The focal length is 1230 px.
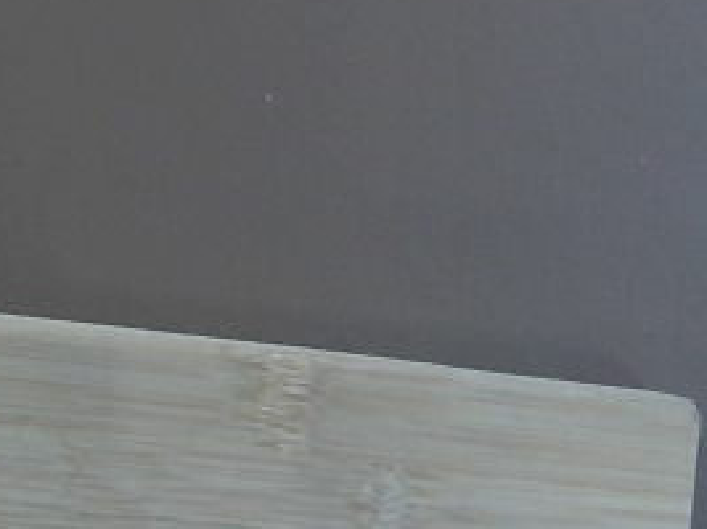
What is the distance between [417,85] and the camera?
0.866 ft

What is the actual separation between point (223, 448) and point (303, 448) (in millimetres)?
15

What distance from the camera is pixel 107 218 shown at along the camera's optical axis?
247 millimetres

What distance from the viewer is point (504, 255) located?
0.877 ft

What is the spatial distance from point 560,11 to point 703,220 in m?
0.06

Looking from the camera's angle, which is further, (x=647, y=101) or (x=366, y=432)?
(x=647, y=101)

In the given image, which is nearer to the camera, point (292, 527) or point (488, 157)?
point (292, 527)

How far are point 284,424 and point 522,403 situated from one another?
0.05 metres

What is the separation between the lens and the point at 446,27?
0.872ft

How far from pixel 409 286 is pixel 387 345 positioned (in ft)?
0.04

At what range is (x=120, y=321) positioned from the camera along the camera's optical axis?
9.72 inches

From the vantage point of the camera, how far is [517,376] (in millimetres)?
254

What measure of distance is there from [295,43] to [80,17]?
0.148ft

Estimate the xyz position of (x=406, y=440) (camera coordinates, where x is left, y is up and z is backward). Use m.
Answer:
(-0.010, -0.034, -0.247)

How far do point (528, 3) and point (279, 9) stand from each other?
54mm

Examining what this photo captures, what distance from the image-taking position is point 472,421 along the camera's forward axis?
9.84 inches

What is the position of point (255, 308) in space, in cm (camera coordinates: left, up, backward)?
(2.0, -0.9, -25.4)

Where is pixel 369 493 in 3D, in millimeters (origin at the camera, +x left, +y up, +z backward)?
(-3, -44, -244)

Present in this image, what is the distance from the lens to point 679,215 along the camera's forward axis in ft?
0.91

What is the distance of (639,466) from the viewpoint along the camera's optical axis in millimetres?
258

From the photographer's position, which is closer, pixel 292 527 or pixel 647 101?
pixel 292 527
